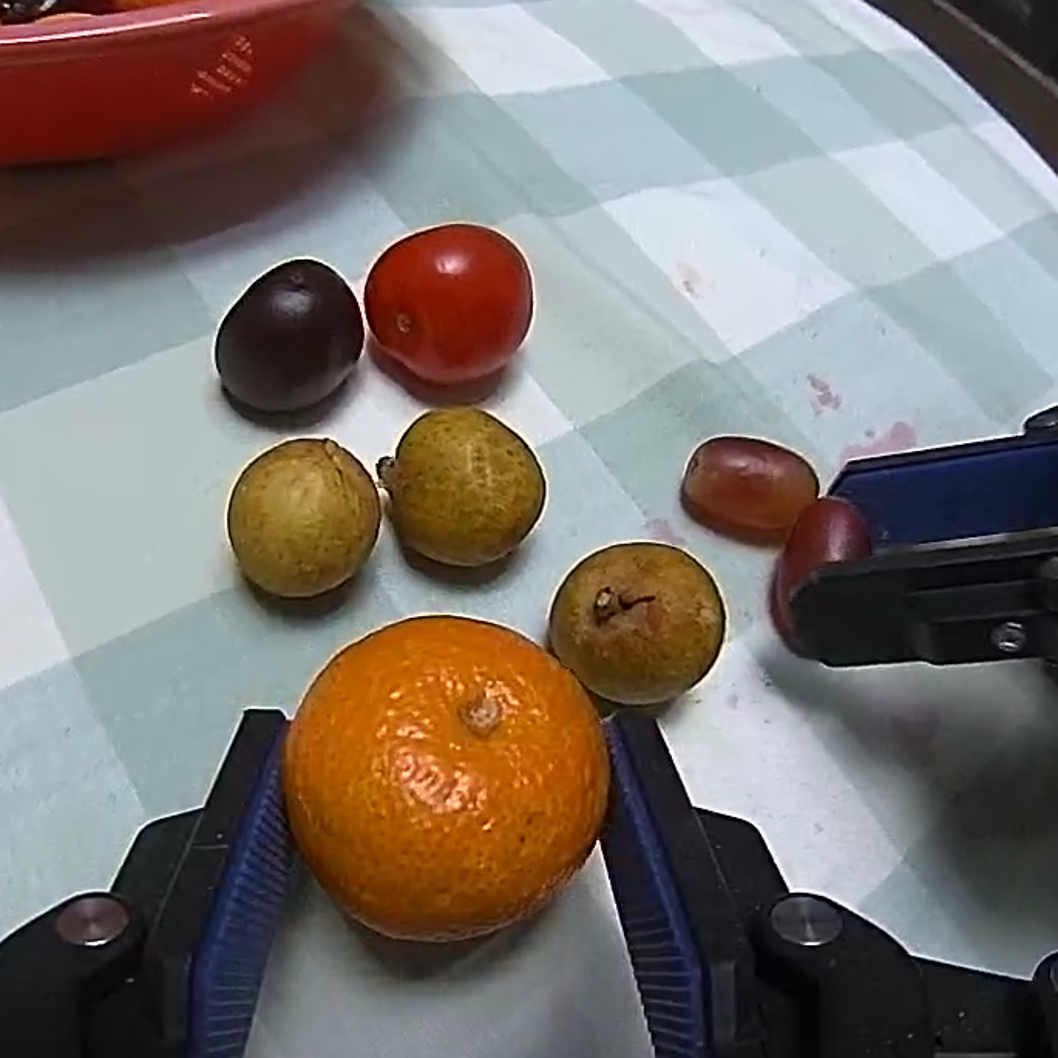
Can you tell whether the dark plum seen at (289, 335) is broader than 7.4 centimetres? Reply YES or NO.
NO

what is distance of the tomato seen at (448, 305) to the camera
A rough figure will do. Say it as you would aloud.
eighteen centimetres

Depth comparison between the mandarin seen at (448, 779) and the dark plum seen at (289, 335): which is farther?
the dark plum

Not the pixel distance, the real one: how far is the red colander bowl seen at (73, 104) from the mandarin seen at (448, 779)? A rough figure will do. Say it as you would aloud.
sixteen centimetres

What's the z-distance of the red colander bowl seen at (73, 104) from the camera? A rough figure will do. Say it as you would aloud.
eighteen centimetres

